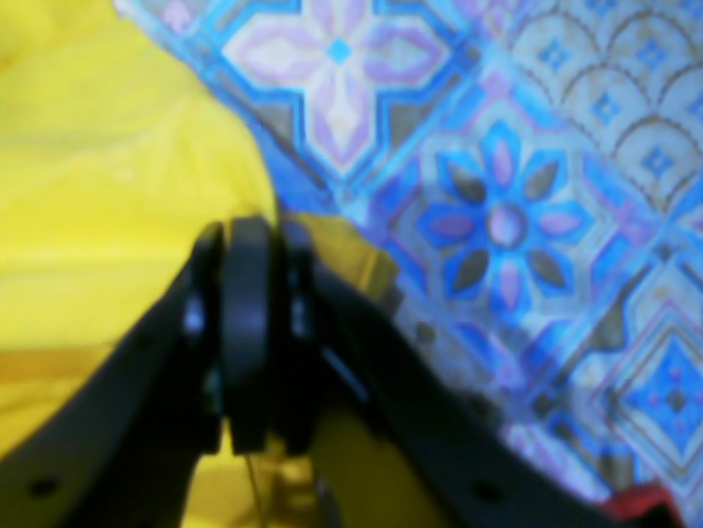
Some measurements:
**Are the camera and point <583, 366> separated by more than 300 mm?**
No

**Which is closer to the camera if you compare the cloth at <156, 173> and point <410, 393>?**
Point <410, 393> is the nearer one.

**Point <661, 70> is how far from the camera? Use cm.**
It's 23.8 cm away.

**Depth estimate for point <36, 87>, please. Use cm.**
It's 16.8 cm away.

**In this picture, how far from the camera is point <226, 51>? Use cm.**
Close to 20.0 cm.

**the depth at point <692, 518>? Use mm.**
218 mm, roughly.

